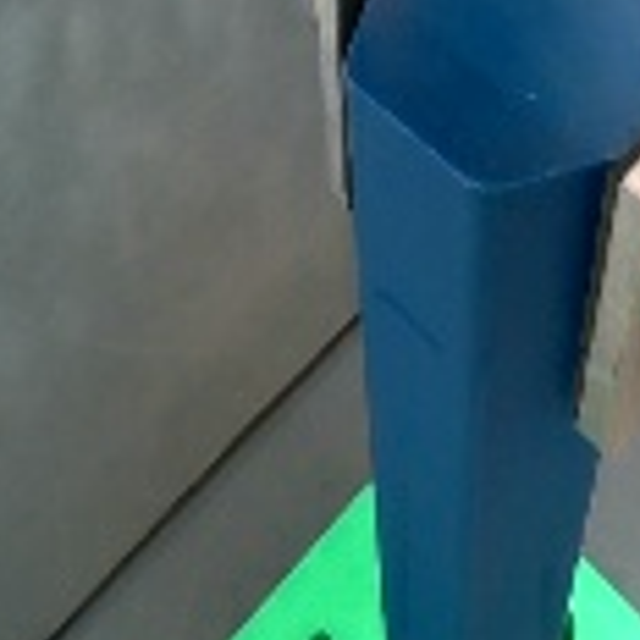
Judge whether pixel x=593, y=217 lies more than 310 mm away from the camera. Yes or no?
No.
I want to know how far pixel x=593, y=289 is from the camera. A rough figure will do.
13 cm.
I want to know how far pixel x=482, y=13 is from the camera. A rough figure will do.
14 cm.
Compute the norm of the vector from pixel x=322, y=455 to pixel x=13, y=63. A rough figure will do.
20 cm.
